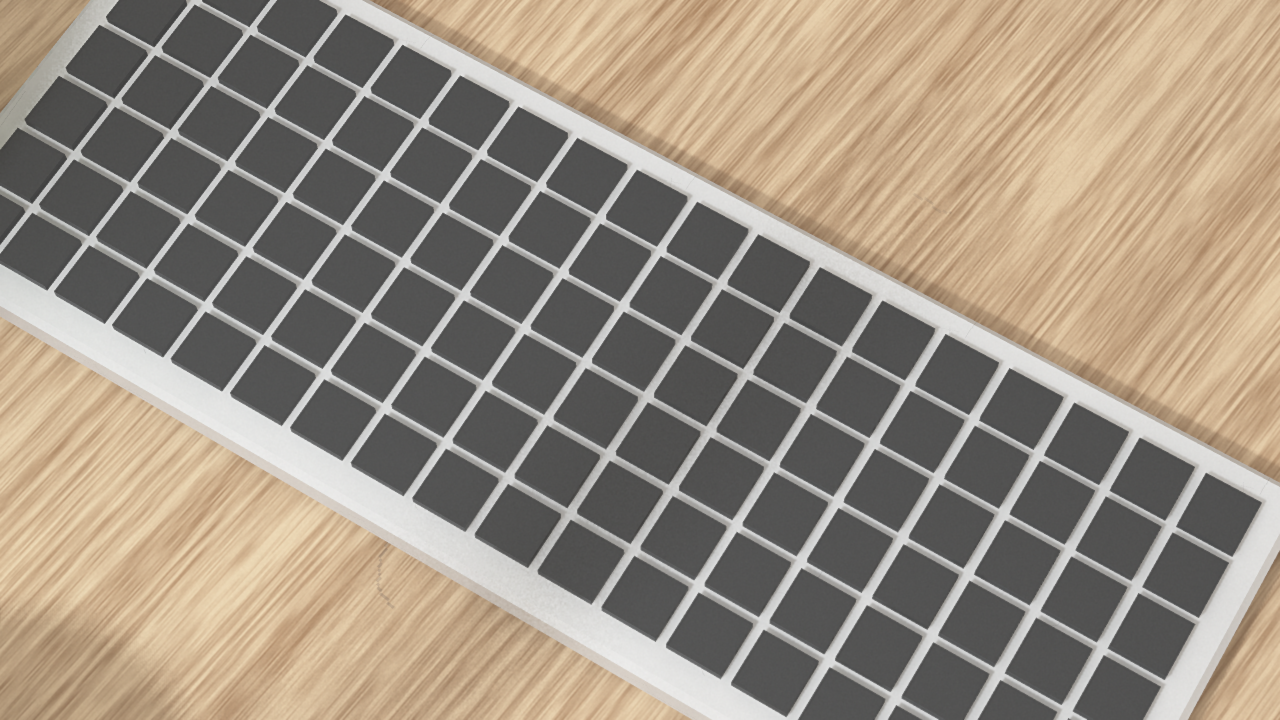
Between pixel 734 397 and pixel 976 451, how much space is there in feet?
0.211

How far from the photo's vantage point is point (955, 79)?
75.6 cm

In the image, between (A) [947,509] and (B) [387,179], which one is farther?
(B) [387,179]

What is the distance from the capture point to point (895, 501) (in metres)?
0.686

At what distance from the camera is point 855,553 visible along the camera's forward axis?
0.681 metres

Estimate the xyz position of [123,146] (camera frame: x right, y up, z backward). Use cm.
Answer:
(-14.1, 5.8, -73.1)

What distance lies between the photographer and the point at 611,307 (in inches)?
27.93

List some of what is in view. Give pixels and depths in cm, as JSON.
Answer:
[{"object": "keyboard", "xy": [606, 380], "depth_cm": 70.1}]

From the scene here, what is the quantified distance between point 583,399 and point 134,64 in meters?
0.161

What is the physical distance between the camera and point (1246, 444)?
710mm

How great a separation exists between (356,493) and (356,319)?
5.0 cm

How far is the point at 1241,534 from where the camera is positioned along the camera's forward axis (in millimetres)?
682

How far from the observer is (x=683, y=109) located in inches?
29.64

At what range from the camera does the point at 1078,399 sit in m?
0.701

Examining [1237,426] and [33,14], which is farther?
[33,14]

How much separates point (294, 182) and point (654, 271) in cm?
10.2

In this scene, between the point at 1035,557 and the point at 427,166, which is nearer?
the point at 1035,557

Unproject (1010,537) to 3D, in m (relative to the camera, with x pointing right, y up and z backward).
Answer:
(0.094, -0.045, -0.682)
